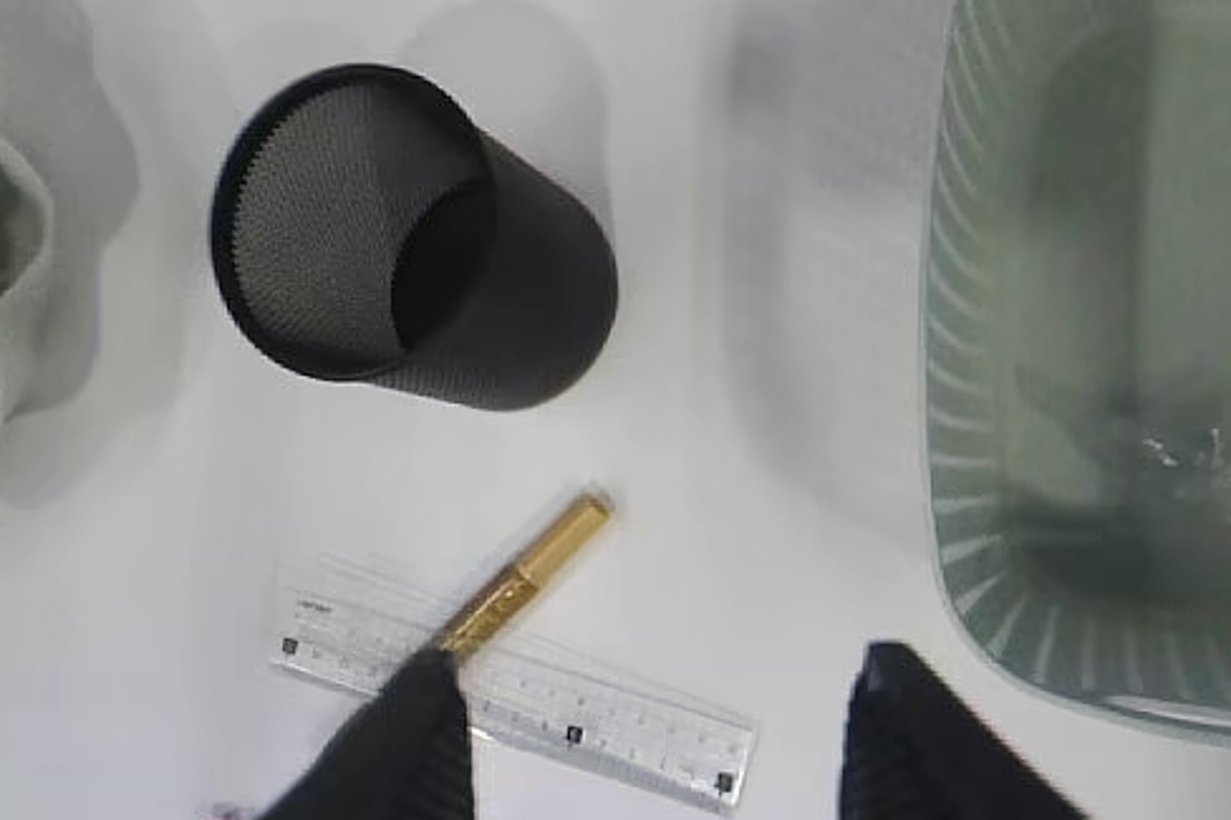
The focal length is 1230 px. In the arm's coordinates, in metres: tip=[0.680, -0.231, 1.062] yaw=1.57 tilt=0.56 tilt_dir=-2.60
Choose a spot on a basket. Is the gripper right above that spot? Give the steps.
Basket: at (974, 346)
Going straight down, the gripper lands at: (902, 539)
Error right in the image ≈ 0.023 m
Error up in the image ≈ 0.055 m
Image right, in the arm's axes = (cos(yaw), sin(yaw)) = (cos(1.57), sin(1.57)) = (0.001, 1.000)
Image up, in the arm's axes = (-sin(yaw), cos(yaw)) = (-1.000, 0.001)
Move = error right × image right + error up × image up = 0.023 × (0.001, 1.000) + 0.055 × (-1.000, 0.001) = (-0.055, 0.023) m
Goal = tip + move = (0.680, -0.231) + (-0.055, 0.023) = (0.625, -0.208) m
Distance to move = √((-0.055)² + 0.023²) = 0.060 m
Lined up (within 0.02 m)? 0.060 ≥ 0.02, so no
